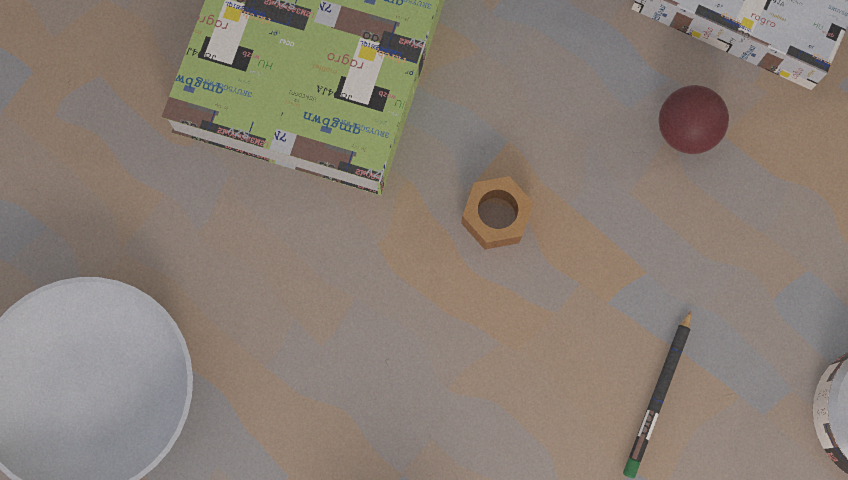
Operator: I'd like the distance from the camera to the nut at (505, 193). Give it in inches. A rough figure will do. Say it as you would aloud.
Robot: twenty-eight inches
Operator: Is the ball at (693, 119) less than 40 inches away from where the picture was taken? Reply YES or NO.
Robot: YES
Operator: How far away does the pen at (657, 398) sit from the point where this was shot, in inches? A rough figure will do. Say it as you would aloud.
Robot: twenty-seven inches
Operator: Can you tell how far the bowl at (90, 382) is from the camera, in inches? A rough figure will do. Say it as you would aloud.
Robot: twenty-seven inches
